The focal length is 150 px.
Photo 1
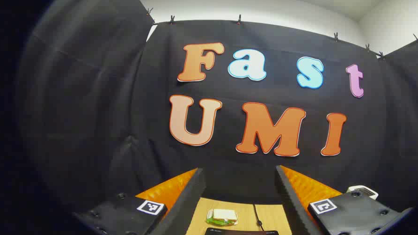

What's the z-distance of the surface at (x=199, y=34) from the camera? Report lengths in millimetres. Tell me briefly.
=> Estimated at 945 millimetres.
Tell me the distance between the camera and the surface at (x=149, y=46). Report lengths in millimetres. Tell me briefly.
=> Close to 987 millimetres.
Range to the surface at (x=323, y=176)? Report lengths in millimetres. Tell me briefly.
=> 597 millimetres.
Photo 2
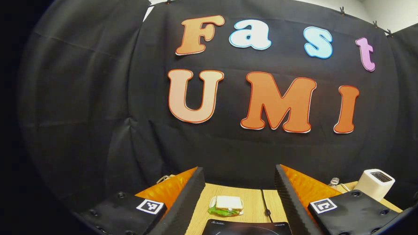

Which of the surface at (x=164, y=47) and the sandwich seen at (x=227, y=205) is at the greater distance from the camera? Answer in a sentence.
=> The surface at (x=164, y=47) is the more distant one.
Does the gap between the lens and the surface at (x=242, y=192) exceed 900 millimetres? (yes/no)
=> no
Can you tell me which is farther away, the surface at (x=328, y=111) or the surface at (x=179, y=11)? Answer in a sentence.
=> The surface at (x=179, y=11) is more distant.
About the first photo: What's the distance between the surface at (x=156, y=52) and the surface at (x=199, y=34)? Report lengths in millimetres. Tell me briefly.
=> Best guess: 355 millimetres.
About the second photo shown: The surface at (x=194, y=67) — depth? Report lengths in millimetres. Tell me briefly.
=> About 768 millimetres from the camera.
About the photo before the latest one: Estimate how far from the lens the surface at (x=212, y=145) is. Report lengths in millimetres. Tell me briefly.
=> Approximately 809 millimetres.
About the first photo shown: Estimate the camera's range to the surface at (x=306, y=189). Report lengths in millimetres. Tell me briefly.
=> Around 93 millimetres.
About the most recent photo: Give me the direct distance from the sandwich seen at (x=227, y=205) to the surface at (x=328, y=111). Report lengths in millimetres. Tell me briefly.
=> Looks like 666 millimetres.
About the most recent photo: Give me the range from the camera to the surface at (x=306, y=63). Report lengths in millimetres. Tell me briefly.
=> Estimated at 574 millimetres.
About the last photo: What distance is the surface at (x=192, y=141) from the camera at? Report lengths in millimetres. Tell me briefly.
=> About 791 millimetres from the camera.
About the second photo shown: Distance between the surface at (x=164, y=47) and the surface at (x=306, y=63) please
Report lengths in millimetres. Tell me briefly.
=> Best guess: 864 millimetres.
